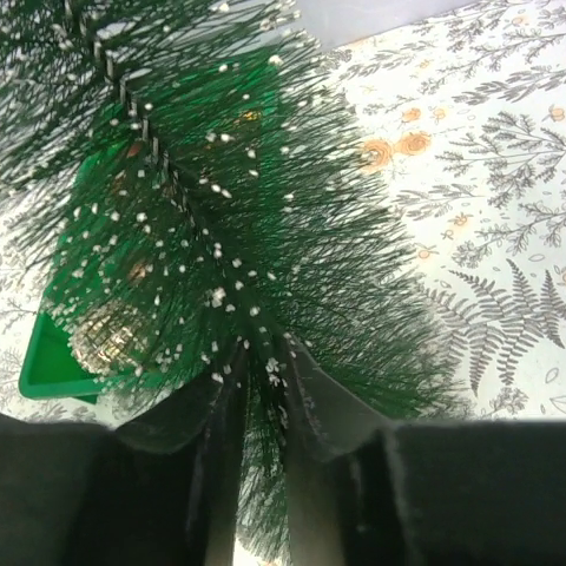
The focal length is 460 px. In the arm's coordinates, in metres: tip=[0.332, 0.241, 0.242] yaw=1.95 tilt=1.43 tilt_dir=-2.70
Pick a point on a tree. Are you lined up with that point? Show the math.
Tree: at (219, 221)
Spot straight below the gripper: (259, 348)
Gap right in the picture ≈ 0.002 m
Gap up in the picture ≈ 0.028 m
Picture right, in the arm's axes = (cos(yaw), sin(yaw)) = (cos(1.95), sin(1.95)) = (-0.370, 0.929)
Picture up, in the arm's axes = (-sin(yaw), cos(yaw)) = (-0.929, -0.370)
Move = gap right × picture right + gap up × picture up = 0.002 × (-0.370, 0.929) + 0.028 × (-0.929, -0.370) = (-0.027, -0.009) m
Goal = tip + move = (0.332, 0.241) + (-0.027, -0.009) = (0.305, 0.232) m
Distance to move = √((-0.027)² + (-0.009)²) = 0.028 m
Lined up (within 0.02 m)? 0.028 ≥ 0.02, so no
